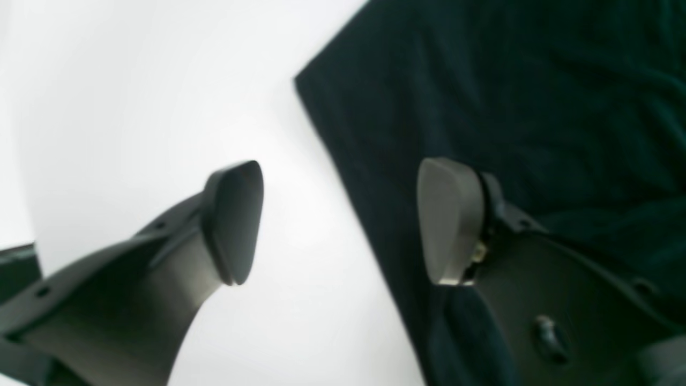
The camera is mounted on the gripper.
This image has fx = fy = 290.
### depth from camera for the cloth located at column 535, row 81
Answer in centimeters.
about 16.5 centimeters

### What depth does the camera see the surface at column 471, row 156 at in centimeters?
about 17.7 centimeters

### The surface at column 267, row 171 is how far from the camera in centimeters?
about 21.3 centimeters

